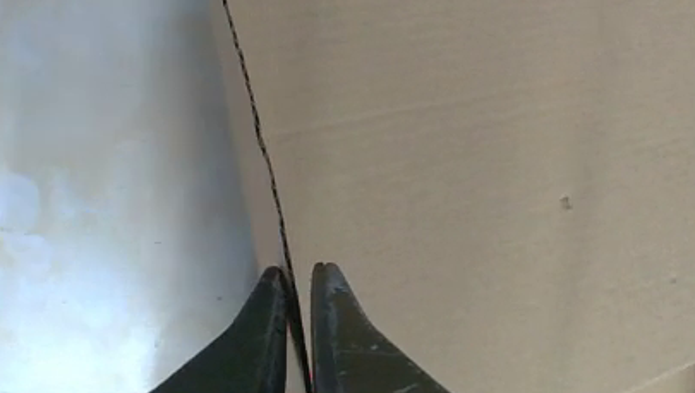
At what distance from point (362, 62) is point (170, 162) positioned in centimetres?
6.1

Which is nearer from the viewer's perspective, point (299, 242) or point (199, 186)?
point (299, 242)

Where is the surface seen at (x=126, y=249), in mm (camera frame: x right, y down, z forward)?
(-64, 15, 210)

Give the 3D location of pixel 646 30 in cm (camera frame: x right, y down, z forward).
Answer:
(10.1, -5.7, 25.6)

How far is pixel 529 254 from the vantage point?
22.3 centimetres

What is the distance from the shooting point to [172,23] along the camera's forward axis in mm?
197

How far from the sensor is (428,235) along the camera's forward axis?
0.208 meters

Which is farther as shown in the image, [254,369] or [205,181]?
[205,181]

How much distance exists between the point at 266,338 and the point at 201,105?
0.120 m

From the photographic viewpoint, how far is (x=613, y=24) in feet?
0.817

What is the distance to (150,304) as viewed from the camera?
21.9 cm

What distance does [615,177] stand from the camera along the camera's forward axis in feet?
0.805

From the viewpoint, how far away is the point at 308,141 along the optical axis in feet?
0.635

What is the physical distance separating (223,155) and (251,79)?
36 mm

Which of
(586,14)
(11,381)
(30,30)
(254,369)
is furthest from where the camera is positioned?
(586,14)

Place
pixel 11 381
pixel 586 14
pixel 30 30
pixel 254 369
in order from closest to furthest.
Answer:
pixel 254 369, pixel 30 30, pixel 11 381, pixel 586 14

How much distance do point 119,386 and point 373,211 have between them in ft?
0.312

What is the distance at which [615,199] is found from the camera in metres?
0.245

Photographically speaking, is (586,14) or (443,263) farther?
(586,14)

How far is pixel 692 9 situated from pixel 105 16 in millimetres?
202

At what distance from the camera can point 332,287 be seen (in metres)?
0.127

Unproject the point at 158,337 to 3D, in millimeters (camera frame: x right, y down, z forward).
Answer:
(-58, 43, 223)

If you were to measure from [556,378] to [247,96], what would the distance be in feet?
0.397
